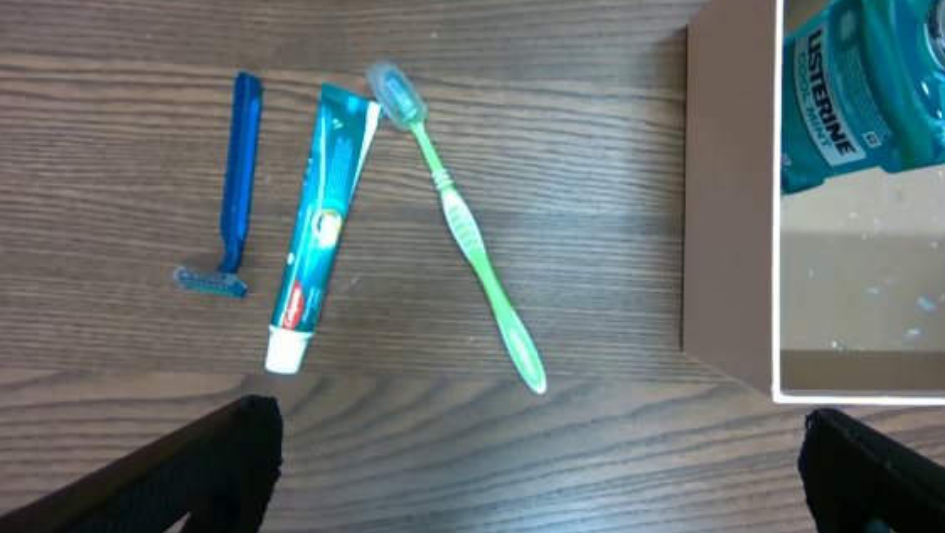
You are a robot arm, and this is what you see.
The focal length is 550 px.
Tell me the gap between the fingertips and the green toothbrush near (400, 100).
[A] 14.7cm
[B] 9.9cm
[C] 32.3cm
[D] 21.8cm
D
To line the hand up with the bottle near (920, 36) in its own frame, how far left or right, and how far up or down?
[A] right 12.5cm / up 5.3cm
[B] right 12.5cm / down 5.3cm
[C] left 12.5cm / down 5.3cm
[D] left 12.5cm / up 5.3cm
A
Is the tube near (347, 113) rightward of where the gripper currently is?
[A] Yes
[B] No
B
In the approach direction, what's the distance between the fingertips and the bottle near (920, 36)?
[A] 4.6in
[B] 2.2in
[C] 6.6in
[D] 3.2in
A
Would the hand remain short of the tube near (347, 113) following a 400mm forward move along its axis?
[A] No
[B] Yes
A
